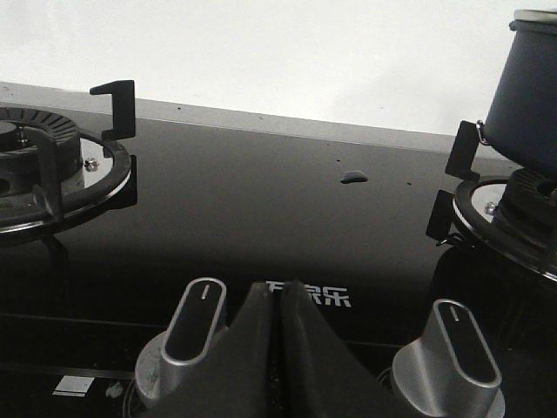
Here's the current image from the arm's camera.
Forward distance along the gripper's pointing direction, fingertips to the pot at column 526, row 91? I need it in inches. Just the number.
7.2
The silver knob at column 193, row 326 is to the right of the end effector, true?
No.
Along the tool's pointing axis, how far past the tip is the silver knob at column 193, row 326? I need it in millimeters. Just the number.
26
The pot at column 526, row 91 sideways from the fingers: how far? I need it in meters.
right 0.161
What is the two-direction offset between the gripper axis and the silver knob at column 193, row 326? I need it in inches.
left 1.1, down 1.0
